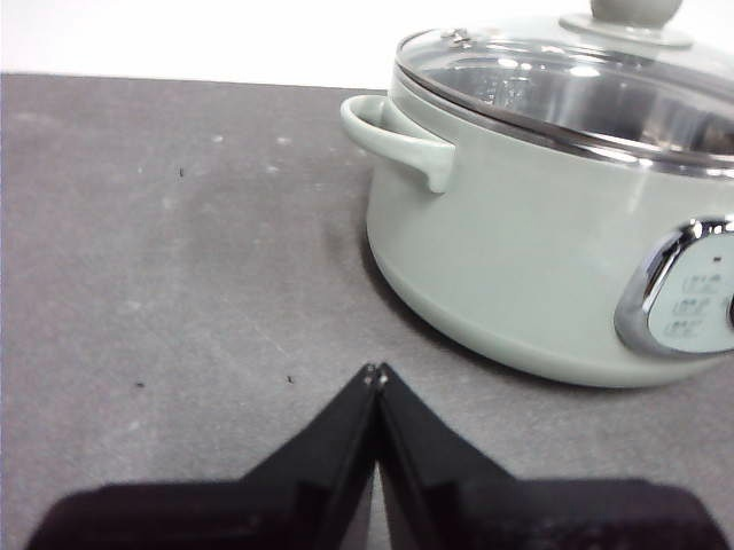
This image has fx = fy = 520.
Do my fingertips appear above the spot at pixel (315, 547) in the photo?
yes

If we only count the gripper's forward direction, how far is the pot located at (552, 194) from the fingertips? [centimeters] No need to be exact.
10

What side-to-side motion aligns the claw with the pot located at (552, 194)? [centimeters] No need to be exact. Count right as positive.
+7

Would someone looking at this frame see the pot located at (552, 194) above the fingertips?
yes

